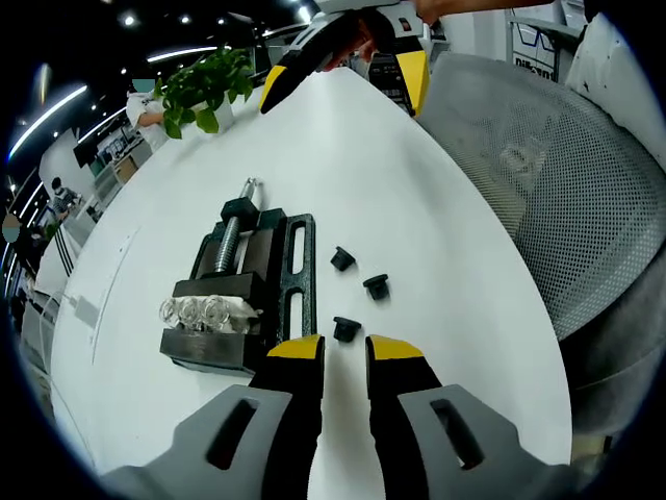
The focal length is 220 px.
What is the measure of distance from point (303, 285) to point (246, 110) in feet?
2.865

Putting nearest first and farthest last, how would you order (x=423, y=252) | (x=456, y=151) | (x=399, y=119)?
(x=423, y=252), (x=456, y=151), (x=399, y=119)

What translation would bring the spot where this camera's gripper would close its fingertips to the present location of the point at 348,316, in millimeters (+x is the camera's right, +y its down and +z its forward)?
(1, -7, 36)

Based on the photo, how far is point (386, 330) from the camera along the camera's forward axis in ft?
0.458

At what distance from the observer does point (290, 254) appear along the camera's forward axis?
0.624ft

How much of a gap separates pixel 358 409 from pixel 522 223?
22.9 centimetres

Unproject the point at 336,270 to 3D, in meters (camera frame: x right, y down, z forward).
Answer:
(-0.004, 0.022, 0.178)

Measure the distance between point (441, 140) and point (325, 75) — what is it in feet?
3.869

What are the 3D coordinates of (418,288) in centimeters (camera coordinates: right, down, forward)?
(5.8, 3.3, 15.5)

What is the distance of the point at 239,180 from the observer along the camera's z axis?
0.310 metres

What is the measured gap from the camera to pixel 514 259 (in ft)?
0.496

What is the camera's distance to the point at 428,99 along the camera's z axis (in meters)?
0.318

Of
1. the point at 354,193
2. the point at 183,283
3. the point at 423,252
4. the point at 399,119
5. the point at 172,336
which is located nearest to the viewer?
the point at 172,336

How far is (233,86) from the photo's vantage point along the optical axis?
488 mm

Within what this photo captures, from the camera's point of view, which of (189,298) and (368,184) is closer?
(189,298)

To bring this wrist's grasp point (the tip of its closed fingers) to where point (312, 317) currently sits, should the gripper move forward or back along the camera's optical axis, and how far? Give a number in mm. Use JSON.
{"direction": "forward", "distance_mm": 35}

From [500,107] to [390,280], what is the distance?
0.885ft

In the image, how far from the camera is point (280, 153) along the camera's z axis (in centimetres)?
34.3

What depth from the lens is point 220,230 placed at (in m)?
0.200

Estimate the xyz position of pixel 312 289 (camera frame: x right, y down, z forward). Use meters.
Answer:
(-0.022, 0.035, 0.166)

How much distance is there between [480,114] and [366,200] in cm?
21.4

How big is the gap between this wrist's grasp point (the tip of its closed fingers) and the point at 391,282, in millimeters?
65

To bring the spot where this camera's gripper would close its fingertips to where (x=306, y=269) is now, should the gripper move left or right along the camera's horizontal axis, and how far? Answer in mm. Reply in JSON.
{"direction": "left", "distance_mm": 32}

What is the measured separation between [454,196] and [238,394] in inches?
9.59

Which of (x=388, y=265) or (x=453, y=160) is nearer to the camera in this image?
(x=388, y=265)

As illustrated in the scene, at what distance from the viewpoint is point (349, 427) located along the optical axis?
10.0 centimetres
